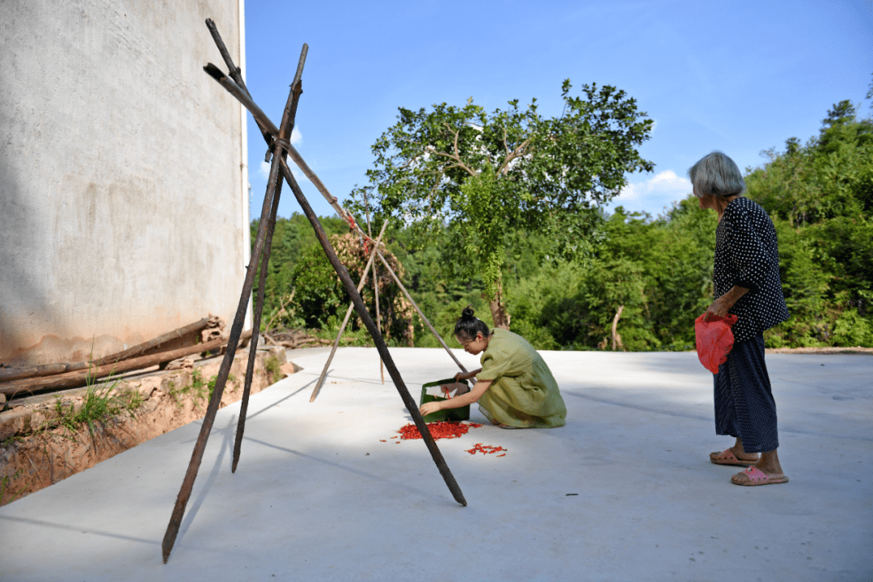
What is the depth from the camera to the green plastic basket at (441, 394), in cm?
338.1
